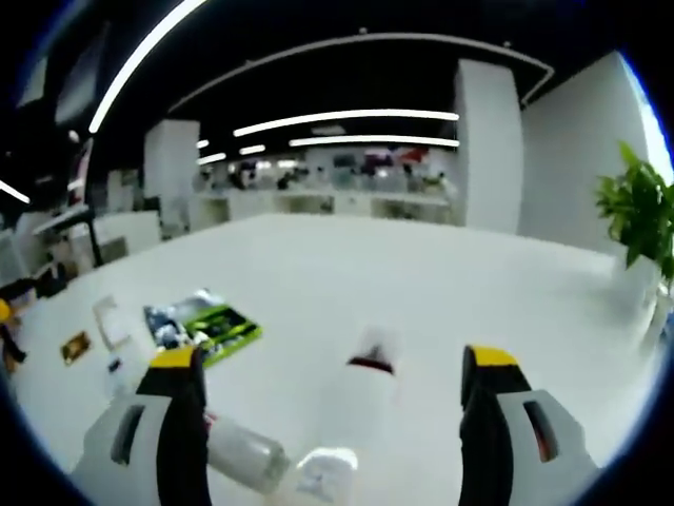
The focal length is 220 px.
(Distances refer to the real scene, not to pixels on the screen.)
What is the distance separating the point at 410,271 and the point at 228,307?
31.2 cm

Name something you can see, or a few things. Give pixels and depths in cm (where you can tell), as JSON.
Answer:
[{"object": "white tabletop", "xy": [348, 264], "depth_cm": 43.6}, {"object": "green sachet", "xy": [205, 319], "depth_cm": 23.9}, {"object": "clear bottle", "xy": [244, 455]}, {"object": "white bottle", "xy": [353, 406]}]

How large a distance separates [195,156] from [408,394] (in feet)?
17.492

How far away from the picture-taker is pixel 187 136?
11.798 feet

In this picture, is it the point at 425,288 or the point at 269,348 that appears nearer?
the point at 269,348

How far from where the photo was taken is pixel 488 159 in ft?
6.292

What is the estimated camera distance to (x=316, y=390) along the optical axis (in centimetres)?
15.9

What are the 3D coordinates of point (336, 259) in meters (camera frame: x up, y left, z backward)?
(-0.014, -0.004, -0.457)

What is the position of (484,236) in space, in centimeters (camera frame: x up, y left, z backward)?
(5.9, -54.8, -68.2)

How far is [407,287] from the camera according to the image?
13.31 inches

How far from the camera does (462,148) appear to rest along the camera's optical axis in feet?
7.326

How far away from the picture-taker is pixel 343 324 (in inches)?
9.88

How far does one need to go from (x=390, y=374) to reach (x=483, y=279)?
0.328 metres

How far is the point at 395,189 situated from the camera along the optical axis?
3.223m

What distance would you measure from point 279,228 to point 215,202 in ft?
9.610

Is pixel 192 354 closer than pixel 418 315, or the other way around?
pixel 192 354

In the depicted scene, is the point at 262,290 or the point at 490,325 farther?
the point at 262,290

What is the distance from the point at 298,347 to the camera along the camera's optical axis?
21.2 centimetres
